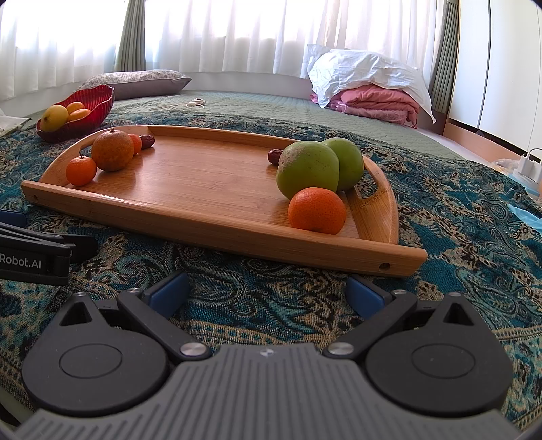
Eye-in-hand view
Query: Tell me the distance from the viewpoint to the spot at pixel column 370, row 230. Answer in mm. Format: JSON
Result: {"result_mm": 193}
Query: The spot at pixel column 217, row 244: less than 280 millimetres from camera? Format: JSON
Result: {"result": true}
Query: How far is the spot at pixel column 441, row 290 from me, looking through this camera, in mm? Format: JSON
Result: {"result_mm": 150}
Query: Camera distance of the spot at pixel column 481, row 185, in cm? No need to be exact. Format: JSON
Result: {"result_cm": 45}
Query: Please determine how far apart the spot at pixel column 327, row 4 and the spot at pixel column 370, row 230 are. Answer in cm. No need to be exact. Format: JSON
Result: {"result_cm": 176}
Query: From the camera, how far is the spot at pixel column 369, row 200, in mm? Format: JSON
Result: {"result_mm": 224}
